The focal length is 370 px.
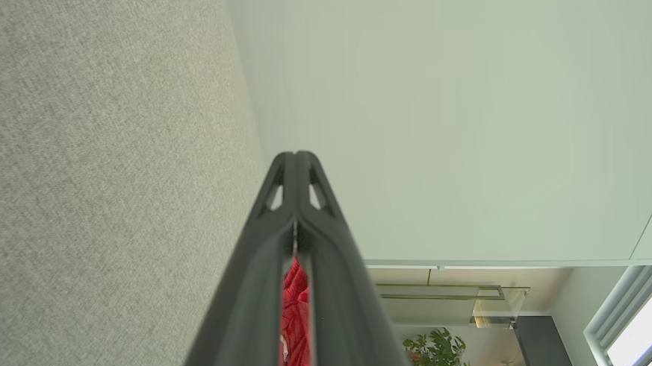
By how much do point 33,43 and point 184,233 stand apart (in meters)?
0.16

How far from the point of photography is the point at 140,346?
8.43 inches

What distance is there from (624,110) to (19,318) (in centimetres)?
94.9

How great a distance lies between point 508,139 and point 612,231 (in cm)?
37.1

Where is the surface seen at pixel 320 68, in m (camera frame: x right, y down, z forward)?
(-0.009, -0.234, 0.719)

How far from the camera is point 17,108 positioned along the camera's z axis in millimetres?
127

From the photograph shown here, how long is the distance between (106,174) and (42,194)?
3.7 cm

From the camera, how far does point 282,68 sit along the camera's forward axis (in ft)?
2.38

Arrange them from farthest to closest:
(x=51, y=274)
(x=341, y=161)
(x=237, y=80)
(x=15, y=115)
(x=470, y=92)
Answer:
(x=341, y=161), (x=470, y=92), (x=237, y=80), (x=51, y=274), (x=15, y=115)

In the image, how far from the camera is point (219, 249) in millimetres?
318

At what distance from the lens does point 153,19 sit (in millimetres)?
212

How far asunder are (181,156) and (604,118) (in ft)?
2.73

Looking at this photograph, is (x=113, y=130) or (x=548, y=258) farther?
(x=548, y=258)

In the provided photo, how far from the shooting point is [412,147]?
0.83m

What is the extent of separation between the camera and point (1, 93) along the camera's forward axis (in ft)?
0.39

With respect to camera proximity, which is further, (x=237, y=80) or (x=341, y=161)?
(x=341, y=161)

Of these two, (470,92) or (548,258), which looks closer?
(470,92)

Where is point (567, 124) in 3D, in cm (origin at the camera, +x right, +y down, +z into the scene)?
(48.7, -12.1, 76.9)

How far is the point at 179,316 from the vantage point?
0.26 metres

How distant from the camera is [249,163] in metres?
0.43

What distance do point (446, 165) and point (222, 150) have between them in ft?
2.12

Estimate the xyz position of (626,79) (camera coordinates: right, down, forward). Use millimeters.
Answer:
(560, -194, 704)

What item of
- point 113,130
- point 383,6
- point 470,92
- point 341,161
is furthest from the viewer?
point 341,161
